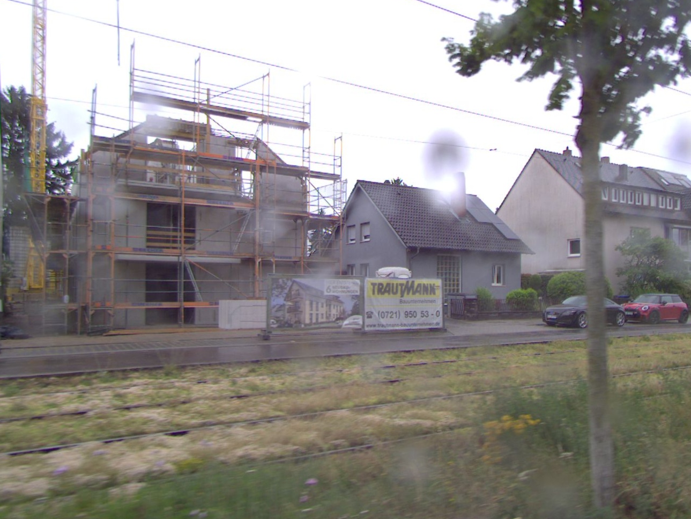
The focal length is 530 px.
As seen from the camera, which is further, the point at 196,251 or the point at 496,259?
the point at 496,259

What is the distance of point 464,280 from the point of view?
3141 centimetres

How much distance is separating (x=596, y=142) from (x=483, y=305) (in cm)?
2464

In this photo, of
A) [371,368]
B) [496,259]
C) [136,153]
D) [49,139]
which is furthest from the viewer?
[49,139]

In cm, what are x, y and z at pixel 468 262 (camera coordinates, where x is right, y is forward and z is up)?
(739, 3157, -15)

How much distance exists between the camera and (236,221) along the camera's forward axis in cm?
2487

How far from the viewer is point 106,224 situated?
65.8ft

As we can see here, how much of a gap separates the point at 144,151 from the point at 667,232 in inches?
1500

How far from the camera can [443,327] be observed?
19.8m

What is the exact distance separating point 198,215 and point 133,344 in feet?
36.7

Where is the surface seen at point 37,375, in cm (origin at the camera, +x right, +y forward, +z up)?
(-496, 851, -179)

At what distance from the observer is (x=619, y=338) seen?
15.3 metres

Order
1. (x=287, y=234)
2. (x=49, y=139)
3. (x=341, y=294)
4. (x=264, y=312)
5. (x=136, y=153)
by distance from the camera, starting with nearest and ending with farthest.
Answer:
(x=341, y=294)
(x=264, y=312)
(x=136, y=153)
(x=287, y=234)
(x=49, y=139)

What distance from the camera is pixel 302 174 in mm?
26765

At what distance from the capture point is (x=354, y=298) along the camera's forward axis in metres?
18.0

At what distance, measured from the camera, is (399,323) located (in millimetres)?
18907

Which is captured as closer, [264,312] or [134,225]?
[264,312]

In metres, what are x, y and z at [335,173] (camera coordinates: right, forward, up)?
(-0.51, 26.42, 4.09)

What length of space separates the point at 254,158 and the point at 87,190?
676cm

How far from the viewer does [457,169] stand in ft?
111

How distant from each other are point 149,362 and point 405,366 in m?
4.77

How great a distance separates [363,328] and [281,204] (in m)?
10.2

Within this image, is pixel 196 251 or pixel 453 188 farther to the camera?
pixel 453 188
